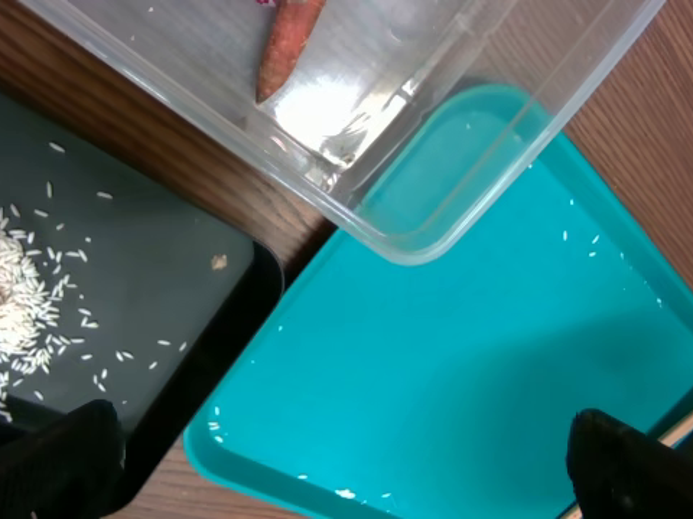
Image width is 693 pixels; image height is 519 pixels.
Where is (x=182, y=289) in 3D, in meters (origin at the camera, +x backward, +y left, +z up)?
(-0.257, 0.090, -0.016)

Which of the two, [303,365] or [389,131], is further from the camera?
[303,365]

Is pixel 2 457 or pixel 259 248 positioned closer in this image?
pixel 2 457

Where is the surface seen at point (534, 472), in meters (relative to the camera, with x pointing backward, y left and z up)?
(-0.414, -0.168, -0.190)

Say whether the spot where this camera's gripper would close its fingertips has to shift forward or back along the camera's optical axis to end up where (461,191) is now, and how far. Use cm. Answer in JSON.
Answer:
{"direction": "forward", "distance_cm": 7.9}

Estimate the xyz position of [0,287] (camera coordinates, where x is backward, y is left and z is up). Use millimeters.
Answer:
(-226, 169, -14)

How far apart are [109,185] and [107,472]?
171 millimetres

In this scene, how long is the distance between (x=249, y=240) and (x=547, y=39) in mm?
203

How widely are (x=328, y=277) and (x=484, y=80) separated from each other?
0.143 metres

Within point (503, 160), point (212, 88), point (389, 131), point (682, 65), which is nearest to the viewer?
point (503, 160)

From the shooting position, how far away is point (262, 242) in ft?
0.856

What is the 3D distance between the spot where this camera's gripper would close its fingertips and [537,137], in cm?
12.2

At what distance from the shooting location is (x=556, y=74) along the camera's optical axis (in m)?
0.275

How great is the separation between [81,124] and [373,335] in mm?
201

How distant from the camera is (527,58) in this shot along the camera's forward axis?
0.265 metres

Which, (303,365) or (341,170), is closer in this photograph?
(341,170)

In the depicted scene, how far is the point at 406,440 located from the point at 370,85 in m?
0.254

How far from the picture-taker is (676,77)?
299mm

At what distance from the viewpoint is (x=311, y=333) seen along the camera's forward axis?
293 mm

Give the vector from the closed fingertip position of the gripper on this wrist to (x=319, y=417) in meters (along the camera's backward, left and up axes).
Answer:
(-0.225, 0.017, -0.074)

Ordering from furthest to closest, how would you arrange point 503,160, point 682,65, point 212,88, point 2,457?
point 682,65 → point 212,88 → point 503,160 → point 2,457

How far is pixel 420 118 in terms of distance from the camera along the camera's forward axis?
25.2cm

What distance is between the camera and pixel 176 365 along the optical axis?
10.77 inches

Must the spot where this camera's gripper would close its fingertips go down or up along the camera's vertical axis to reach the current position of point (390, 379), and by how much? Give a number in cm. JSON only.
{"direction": "down", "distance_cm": 5.0}

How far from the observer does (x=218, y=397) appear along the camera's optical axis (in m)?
0.291

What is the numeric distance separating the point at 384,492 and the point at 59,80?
0.348 metres

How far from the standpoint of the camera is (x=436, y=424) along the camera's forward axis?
0.355 meters
